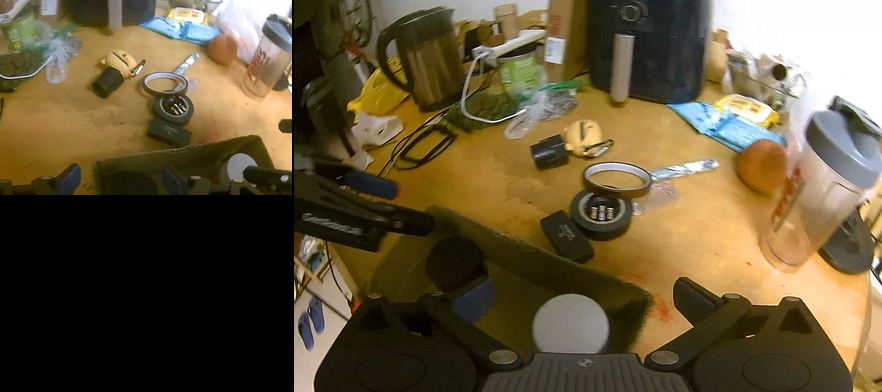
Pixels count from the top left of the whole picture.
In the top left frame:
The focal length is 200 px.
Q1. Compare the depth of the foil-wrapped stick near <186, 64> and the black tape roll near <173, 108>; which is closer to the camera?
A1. The black tape roll

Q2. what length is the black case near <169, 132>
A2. Around 69 millimeters

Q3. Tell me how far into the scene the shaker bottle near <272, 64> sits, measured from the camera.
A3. Around 284 millimeters

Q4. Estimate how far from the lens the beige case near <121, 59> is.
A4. Around 365 millimeters

